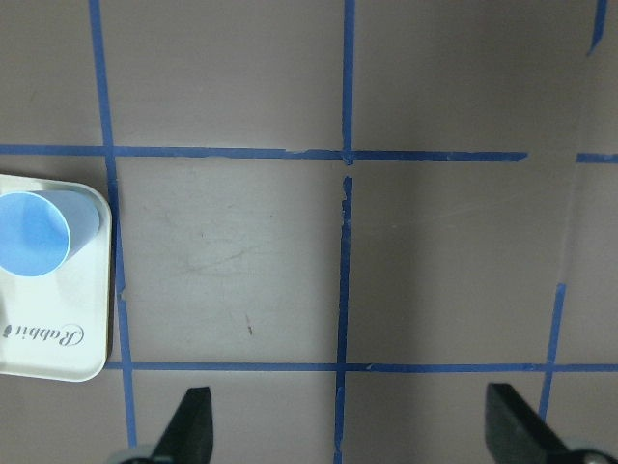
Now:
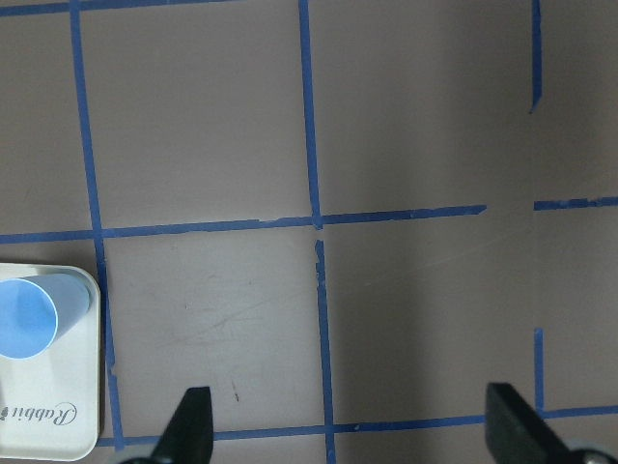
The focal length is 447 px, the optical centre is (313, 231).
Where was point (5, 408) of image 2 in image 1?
[8, 326]
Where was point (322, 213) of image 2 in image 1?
[353, 147]
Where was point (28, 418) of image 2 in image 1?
[32, 337]
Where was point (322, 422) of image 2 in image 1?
[333, 360]
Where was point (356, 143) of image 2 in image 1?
[399, 72]
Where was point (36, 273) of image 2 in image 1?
[41, 188]
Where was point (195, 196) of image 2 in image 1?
[218, 118]
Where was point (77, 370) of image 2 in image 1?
[85, 293]
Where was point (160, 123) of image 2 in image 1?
[184, 30]
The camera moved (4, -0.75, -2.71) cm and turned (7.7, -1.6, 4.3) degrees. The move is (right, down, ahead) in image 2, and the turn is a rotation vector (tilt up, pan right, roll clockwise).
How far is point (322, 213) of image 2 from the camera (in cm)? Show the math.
Same point in image 1: (353, 147)
Lens distortion: small
Without the rotation = (353, 147) rotated by (-7.7, 1.6, -4.3) degrees = (361, 205)
Shift in x = 361 - 322 = 39 px
Pixels from centre = 361 - 313 = 48 px
Depth = (focal length × move right - pixels from centre × move ahead) / shift = (447 × 4 - 48 × (-2.71)) / 39 = (1788 - (-130.08)) / 39 = 1918.08 / 39 = 49.2 cm
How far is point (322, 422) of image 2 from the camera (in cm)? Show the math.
Same point in image 1: (333, 360)
Lens distortion: small
Without the rotation = (333, 360) rotated by (-7.7, 1.6, -4.3) degrees = (359, 426)
Shift in x = 359 - 322 = 37 px
Pixels from centre = 359 - 313 = 46 px
Depth = (focal length × move right - pixels from centre × move ahead) / shift = (447 × 4 - 46 × (-2.71)) / 37 = (1788 - (-124.66)) / 37 = 1912.66 / 37 = 51.7 cm
